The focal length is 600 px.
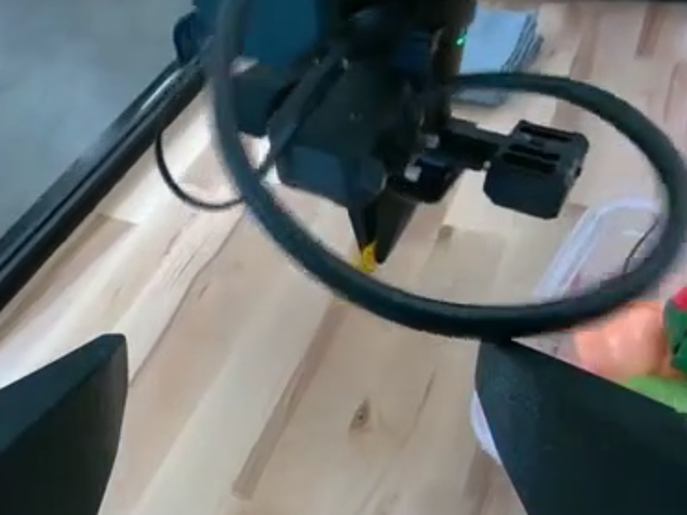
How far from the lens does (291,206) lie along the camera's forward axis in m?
0.46

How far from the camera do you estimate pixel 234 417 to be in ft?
1.13

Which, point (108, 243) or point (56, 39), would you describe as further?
point (56, 39)

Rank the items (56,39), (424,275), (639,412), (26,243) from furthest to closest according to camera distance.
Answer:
(56,39), (26,243), (424,275), (639,412)

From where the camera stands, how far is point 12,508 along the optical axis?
6.0 cm

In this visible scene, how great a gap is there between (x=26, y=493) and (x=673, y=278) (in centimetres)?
39.4

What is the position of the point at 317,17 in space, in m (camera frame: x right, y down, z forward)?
(-0.009, -0.078, 0.197)

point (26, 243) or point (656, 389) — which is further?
point (26, 243)

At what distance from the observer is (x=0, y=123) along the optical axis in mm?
2136

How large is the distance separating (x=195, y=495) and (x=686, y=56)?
50.7 cm

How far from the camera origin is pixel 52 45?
8.285ft

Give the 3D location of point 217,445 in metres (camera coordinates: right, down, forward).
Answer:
(-0.072, 0.107, 0.333)

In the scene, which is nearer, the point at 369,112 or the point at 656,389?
the point at 369,112

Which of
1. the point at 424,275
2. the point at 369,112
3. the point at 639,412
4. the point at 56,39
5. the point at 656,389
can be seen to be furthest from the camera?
the point at 56,39

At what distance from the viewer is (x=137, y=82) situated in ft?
7.30

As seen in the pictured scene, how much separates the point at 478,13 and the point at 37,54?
98.50 inches

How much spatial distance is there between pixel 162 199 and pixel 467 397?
28.4 cm

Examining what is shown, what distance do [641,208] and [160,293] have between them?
32.7 centimetres

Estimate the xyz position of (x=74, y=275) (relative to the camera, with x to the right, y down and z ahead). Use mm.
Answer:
(-205, 14, 431)

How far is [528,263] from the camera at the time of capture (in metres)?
0.40

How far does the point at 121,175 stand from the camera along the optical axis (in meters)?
0.50

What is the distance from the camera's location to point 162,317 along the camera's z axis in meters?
0.40

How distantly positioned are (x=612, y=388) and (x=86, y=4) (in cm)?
323.9
